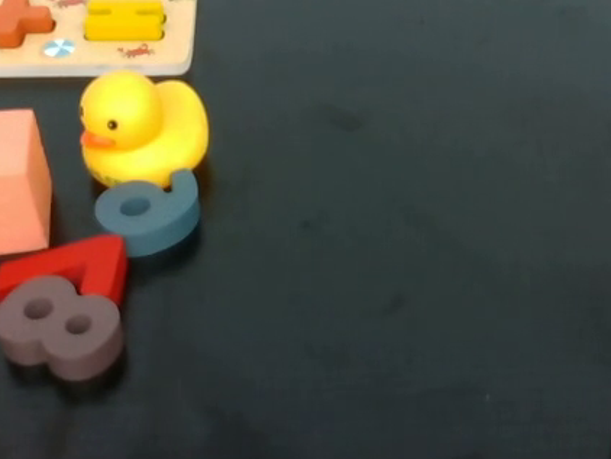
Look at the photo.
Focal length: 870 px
How far is the yellow duck seen at (142, 129) from where the picture was taken? Answer in a sentence.

The yellow duck seen at (142, 129) lies at roughly 31.3 cm from the camera.

Any idea how wide the yellow duck seen at (142, 129) is? Answer in a sentence.

The yellow duck seen at (142, 129) is roughly 4.7 cm across.

